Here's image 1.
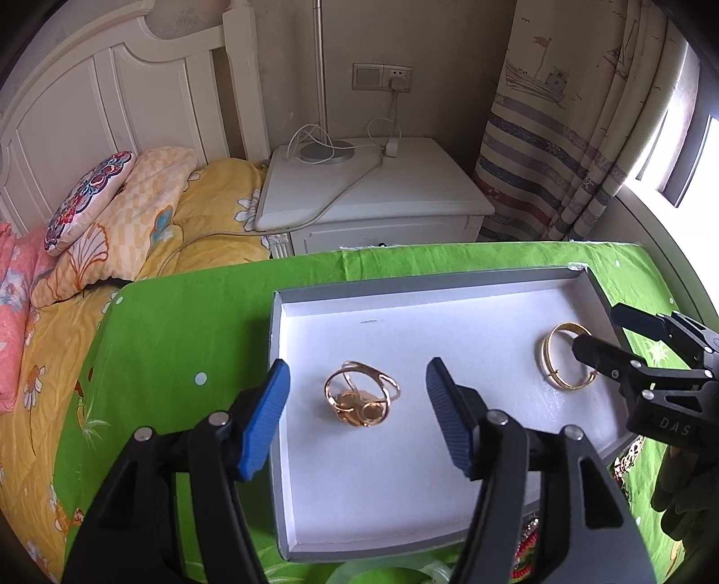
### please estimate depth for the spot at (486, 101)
67.4 cm

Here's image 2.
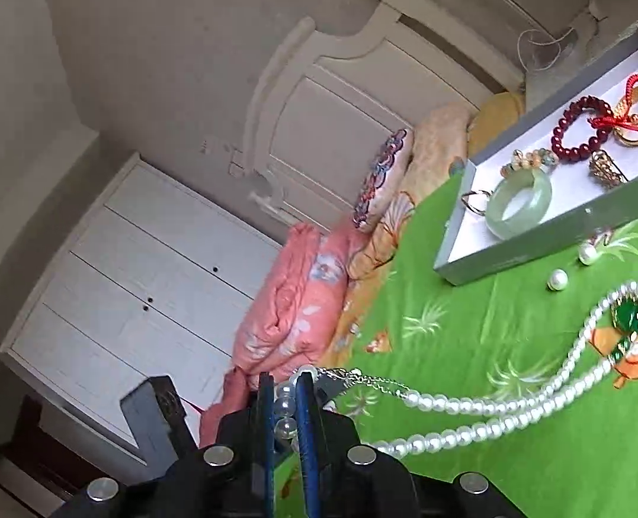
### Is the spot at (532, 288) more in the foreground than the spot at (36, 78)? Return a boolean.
true

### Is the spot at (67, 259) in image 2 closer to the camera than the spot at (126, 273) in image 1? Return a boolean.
false

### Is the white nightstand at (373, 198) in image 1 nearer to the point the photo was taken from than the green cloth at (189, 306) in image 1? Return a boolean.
false

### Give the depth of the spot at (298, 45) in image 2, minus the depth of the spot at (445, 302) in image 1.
89.7 cm

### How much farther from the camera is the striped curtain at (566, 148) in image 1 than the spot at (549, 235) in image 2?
22.1 cm

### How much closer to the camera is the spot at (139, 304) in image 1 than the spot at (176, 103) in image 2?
151.2 cm

